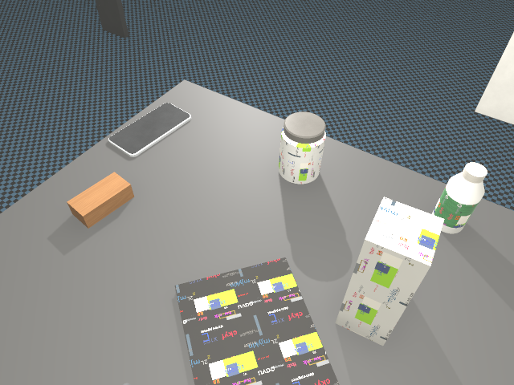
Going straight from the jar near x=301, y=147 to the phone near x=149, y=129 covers 12.6 inches.
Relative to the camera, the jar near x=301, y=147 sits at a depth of 26.4 inches.
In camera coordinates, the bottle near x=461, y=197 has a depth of 24.3 inches.
